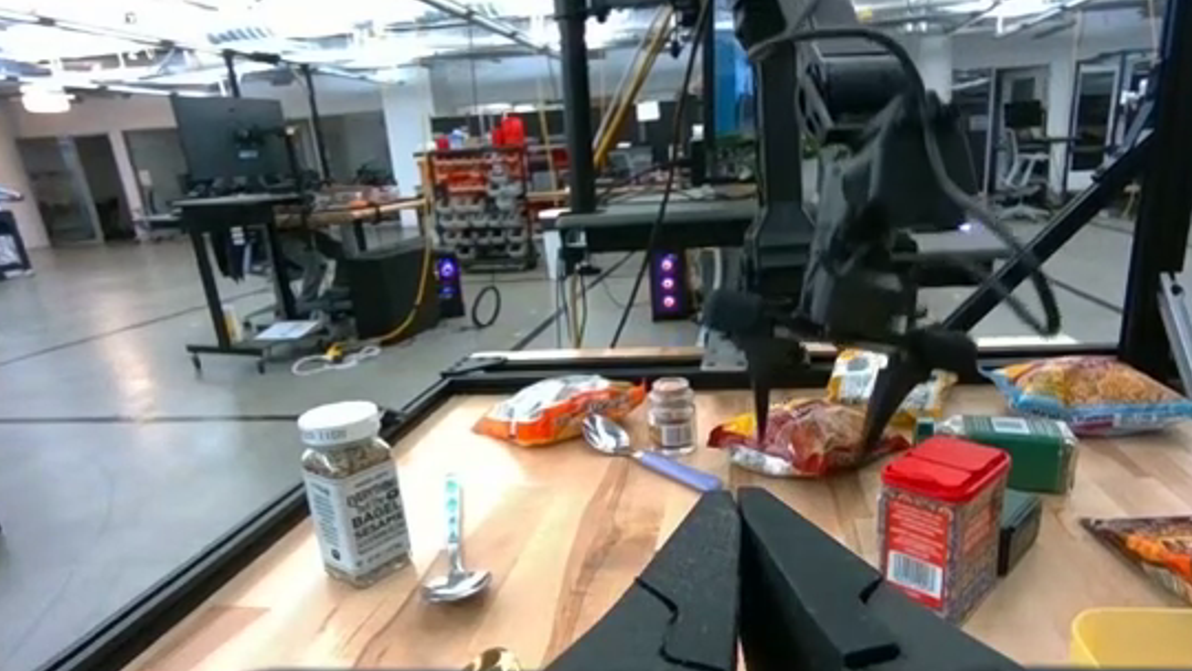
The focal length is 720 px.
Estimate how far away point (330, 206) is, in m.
4.473
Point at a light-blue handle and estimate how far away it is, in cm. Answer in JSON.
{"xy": [676, 471], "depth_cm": 56.8}
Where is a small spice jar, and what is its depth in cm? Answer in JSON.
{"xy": [347, 462], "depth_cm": 42.7}
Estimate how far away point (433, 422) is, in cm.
72.4
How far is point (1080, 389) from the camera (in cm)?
59.4
